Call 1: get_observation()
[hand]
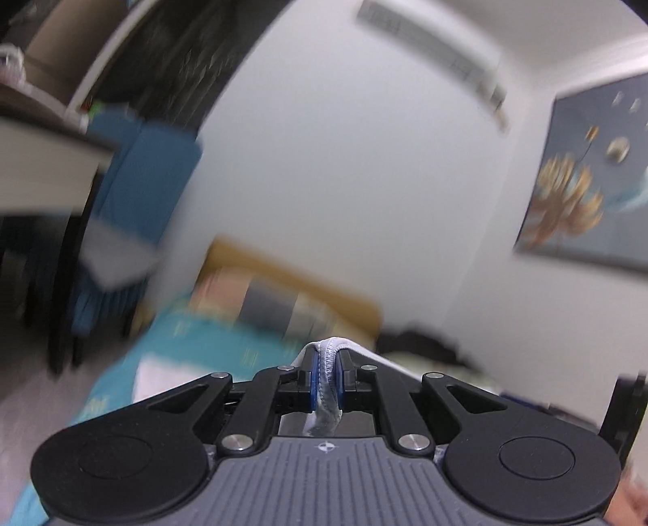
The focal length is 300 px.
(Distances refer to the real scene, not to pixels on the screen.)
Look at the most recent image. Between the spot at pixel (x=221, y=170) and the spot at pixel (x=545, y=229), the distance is 145cm.
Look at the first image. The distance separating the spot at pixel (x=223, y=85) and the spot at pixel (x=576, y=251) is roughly 174cm.
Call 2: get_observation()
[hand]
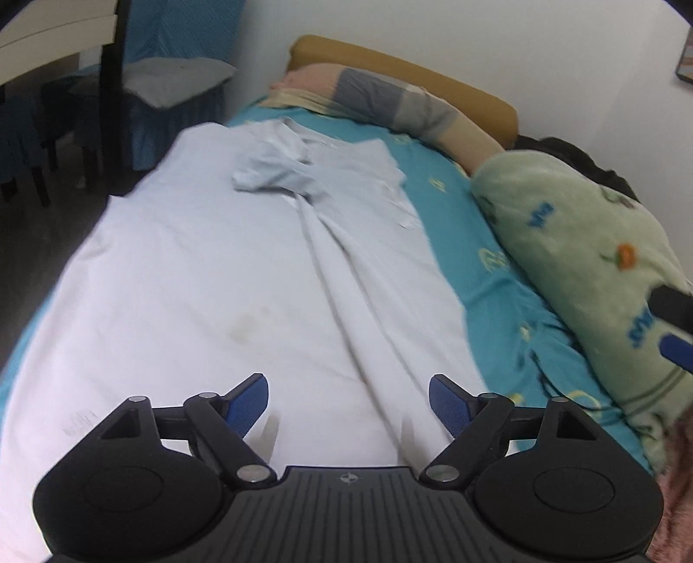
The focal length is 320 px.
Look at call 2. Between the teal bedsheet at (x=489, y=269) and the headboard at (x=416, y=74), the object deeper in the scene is the headboard.
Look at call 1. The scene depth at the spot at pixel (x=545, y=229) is 101cm.
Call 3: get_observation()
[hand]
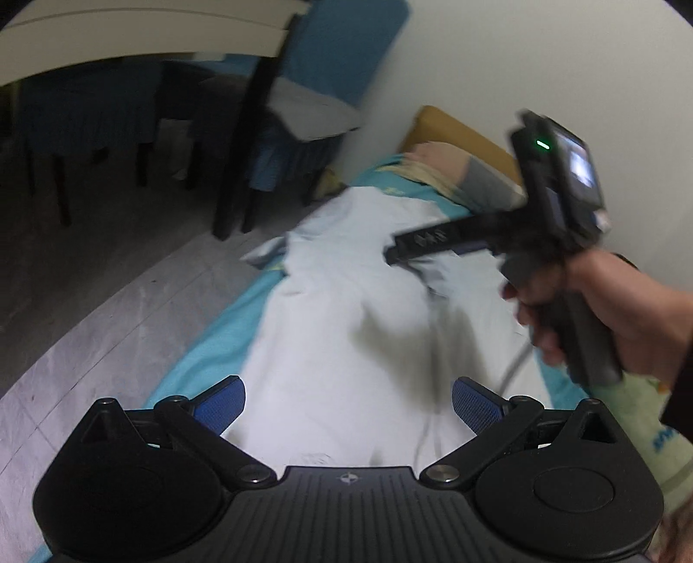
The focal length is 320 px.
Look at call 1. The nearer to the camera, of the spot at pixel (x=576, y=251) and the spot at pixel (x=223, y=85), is the spot at pixel (x=576, y=251).
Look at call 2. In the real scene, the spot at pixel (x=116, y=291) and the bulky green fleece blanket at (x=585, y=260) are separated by 56cm, point to point.
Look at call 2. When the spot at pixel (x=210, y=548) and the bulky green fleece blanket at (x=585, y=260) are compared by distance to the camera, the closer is the spot at pixel (x=210, y=548).
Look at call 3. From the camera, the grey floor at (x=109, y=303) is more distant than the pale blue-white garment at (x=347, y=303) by 26cm.
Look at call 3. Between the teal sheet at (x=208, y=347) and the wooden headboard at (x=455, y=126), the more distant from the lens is the wooden headboard.
